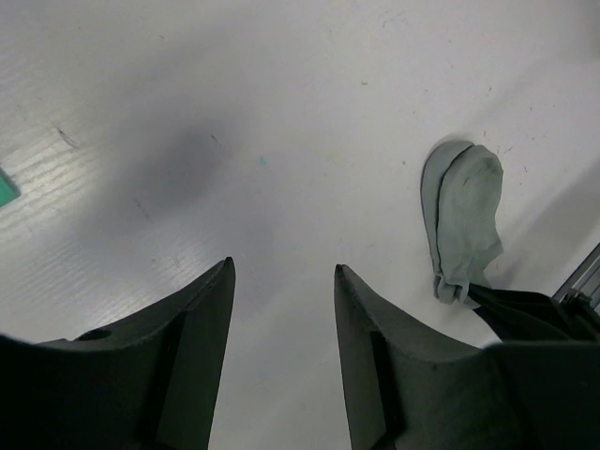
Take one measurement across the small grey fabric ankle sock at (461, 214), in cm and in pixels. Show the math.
True size ≈ 15.3 cm
Endpoints: (461, 141), (461, 301)
Apparent size = 301 - 141 = 160 px
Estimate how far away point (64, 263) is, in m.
0.216
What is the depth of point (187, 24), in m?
0.222
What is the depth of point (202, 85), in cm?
23.3
